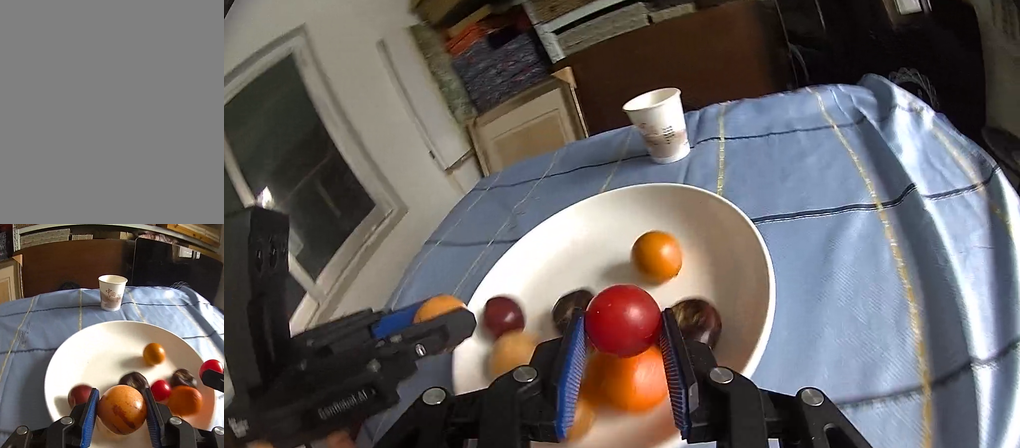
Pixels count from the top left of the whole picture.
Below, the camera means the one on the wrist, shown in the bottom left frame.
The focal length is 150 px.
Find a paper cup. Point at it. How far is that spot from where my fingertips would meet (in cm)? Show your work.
Where the fingertips would meet: at (120, 395), depth ≈ 13.1 cm
Paper cup: at (112, 295), depth ≈ 35.2 cm
Forward = object depth - fingertip depth = 35.2 - 13.1 = 22.1 cm
Right of the fingertips ≈ -2.0 cm
Down from the fingertips ≈ -18.4 cm
Distance = √(forward² + right² + down²) = √(22.1² + (-2.0)² + (-18.4)²) = 28.8 cm
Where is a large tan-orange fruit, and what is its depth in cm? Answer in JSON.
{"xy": [122, 410], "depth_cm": 9.7}
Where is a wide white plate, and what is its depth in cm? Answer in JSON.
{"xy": [79, 351], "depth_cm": 24.8}
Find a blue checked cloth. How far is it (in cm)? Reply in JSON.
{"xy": [0, 346], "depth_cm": 25.7}
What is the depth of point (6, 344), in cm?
26.4
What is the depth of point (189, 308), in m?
0.457
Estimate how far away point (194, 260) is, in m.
1.021
